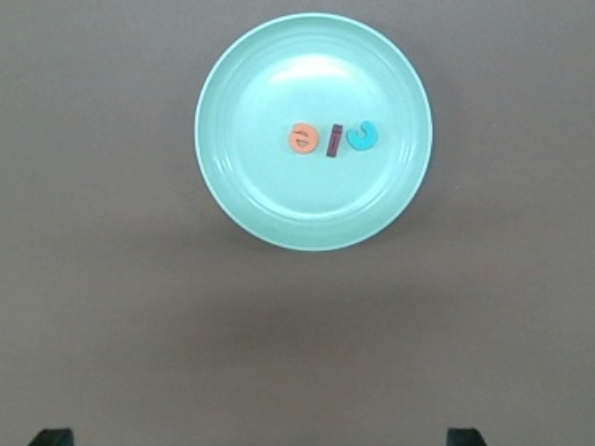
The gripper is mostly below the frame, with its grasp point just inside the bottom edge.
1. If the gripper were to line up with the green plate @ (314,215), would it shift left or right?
right
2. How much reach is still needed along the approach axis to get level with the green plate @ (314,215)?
15.4 in
